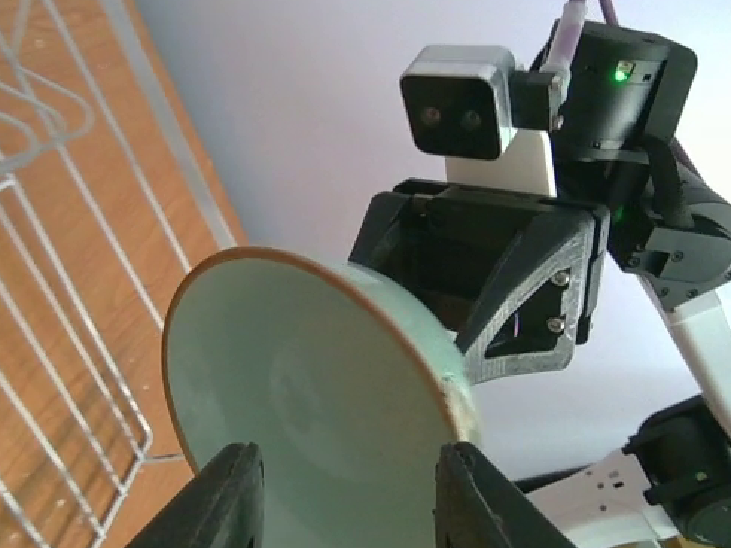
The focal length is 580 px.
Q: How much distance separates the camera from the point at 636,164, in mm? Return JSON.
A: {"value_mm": 308}
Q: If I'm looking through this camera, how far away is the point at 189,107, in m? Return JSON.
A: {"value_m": 0.684}
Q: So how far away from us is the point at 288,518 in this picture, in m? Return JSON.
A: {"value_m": 0.193}
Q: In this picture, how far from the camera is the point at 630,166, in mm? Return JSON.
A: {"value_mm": 311}
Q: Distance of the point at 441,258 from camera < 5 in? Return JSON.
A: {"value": false}
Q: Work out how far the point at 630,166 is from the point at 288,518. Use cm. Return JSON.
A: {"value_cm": 24.5}
